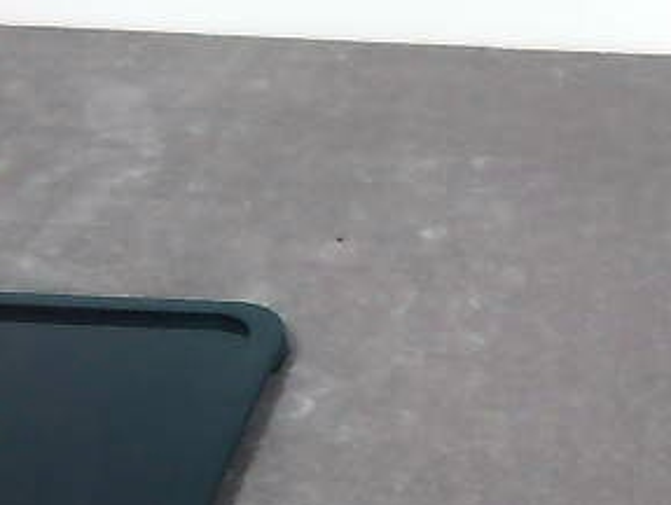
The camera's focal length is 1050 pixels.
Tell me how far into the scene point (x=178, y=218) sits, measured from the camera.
490 mm

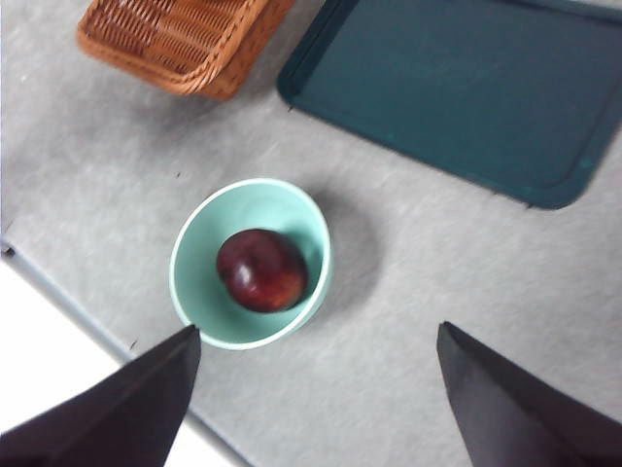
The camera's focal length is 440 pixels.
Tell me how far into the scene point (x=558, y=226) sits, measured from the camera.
293 mm

